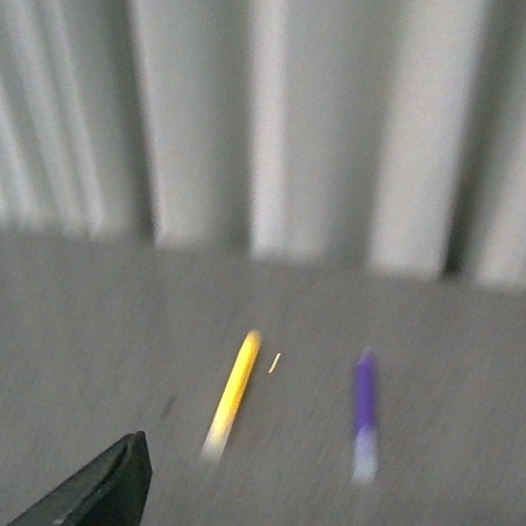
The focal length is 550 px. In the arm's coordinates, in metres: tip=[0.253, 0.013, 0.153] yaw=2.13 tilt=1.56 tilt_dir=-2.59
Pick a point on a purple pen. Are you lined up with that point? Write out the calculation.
Purple pen: pixel (365, 372)
Spot straight below the gripper: below the image
Offset right in the image ~ 0.047 m
Offset up in the image ~ 0.324 m
Image right, in the arm's axes = (cos(yaw), sin(yaw)) = (cos(2.13), sin(2.13)) = (-0.531, 0.848)
Image up, in the arm's axes = (-sin(yaw), cos(yaw)) = (-0.848, -0.531)
Move = offset right * image right + offset up * image up = 0.047 * (-0.531, 0.848) + 0.324 * (-0.848, -0.531) = (-0.300, -0.132) m
Goal = tip + move = (0.253, 0.013) + (-0.300, -0.132) = (-0.047, -0.119) m
Distance to move = sqrt((-0.300)**2 + (-0.132)**2) = 0.328 m
Lined up (within 0.02 m)? 0.328 >= 0.02, so no
